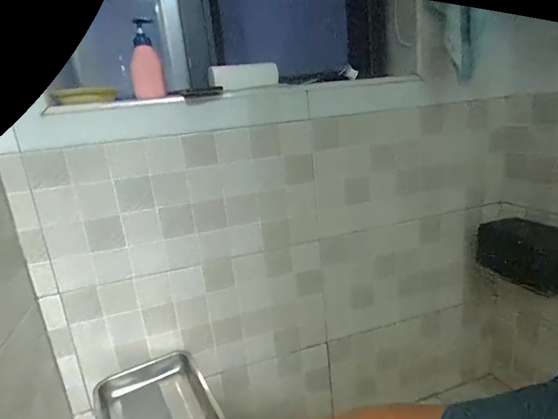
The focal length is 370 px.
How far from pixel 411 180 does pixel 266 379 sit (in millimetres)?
669

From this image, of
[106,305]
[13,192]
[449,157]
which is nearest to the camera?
[13,192]

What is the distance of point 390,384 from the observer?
40.33 inches

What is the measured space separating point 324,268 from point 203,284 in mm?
332

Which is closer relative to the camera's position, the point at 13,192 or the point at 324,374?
the point at 13,192

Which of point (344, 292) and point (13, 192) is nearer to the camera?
point (13, 192)

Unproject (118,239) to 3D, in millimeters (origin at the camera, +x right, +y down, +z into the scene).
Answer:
(-354, 66, 814)

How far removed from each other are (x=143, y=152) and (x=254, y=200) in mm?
281

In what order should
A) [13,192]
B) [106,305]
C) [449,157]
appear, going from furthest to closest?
[449,157]
[106,305]
[13,192]

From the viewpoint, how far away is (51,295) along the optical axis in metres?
0.79

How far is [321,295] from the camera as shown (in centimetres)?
105.2

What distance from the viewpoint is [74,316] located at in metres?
0.82

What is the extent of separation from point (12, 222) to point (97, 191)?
0.17 meters

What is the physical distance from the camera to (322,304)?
41.78 inches

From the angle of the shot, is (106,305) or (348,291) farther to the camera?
(348,291)

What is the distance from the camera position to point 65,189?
75.9 cm

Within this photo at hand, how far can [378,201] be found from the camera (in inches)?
42.44

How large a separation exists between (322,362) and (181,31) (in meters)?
0.94

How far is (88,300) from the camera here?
2.690 feet

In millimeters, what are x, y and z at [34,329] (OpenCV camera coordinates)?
(-515, 253, 778)

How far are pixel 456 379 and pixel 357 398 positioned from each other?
282 mm

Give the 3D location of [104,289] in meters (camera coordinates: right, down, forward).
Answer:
(-0.392, 0.179, 0.827)

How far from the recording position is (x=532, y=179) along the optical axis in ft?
2.96
